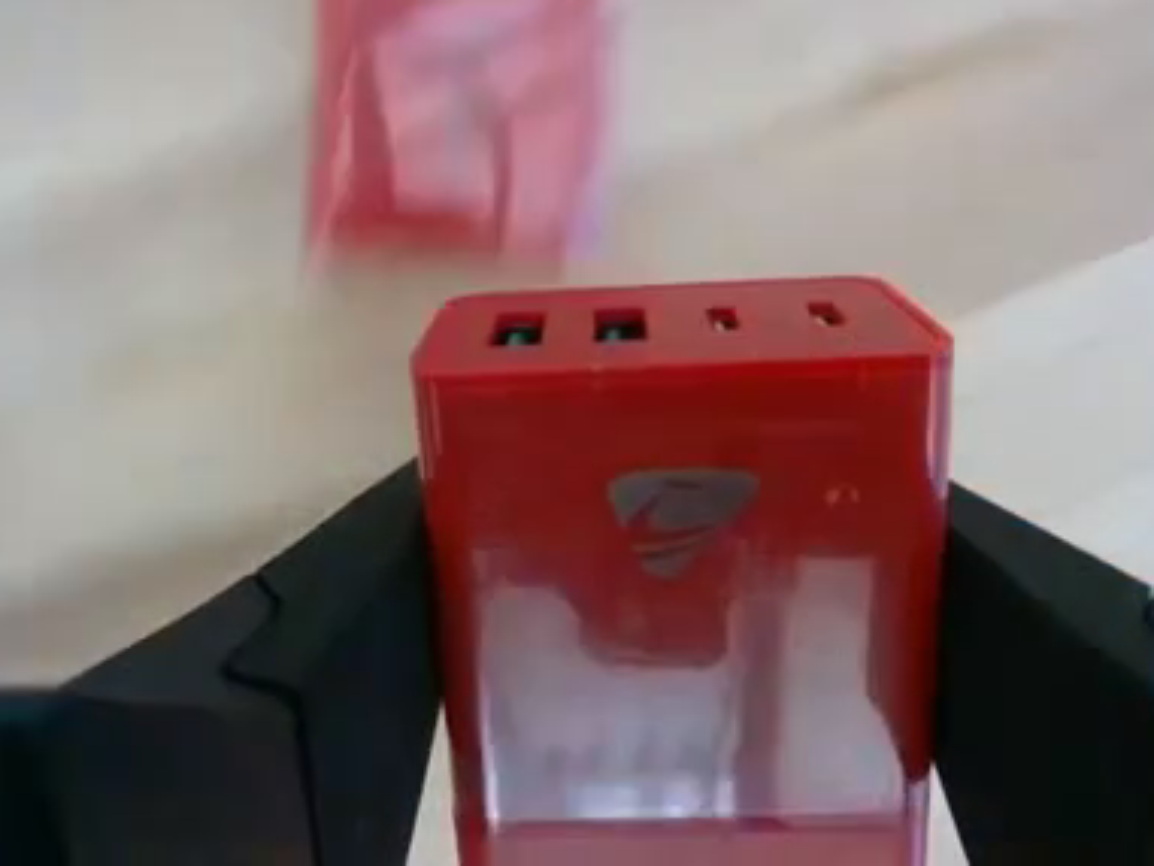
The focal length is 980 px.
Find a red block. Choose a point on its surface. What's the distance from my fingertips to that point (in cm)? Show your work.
Where the fingertips would meet: at (666, 502), depth ~ 11.0 cm
Red block: at (683, 570), depth ~ 8.2 cm
Ahead = object depth - fingertip depth = 8.2 - 11.0 = -2.8 cm
Right of the fingertips ~ -0.1 cm
Down from the fingertips ~ 0.1 cm
Total distance = sqrt(ahead**2 + right**2 + down**2) = sqrt((-2.8)**2 + (-0.1)**2 + 0.1**2) = 2.8 cm
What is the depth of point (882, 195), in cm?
19.7
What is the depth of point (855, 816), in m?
0.09
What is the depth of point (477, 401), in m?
0.08
